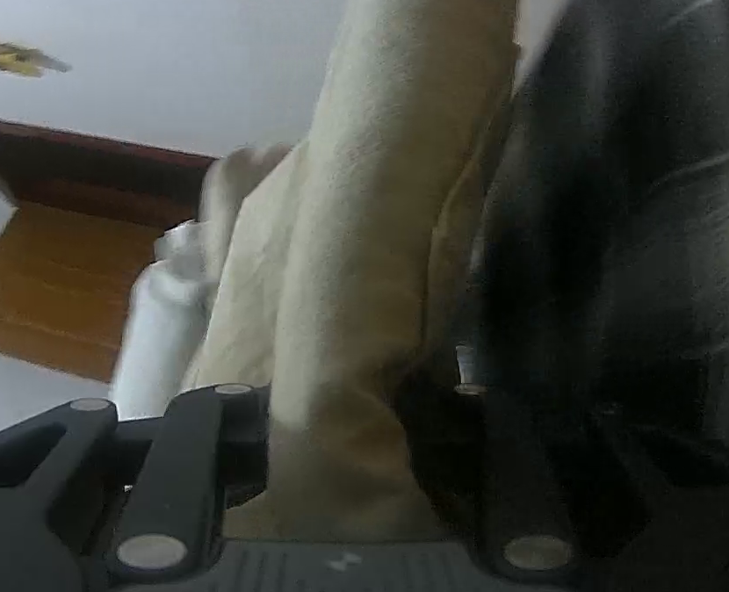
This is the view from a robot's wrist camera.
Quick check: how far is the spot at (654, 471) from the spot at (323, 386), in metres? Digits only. 0.044
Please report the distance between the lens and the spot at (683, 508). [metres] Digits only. 0.064
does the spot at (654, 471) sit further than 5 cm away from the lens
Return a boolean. true
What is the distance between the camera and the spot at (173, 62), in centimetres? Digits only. 150.6
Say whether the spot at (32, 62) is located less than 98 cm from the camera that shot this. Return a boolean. false
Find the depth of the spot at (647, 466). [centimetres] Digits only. 7.3
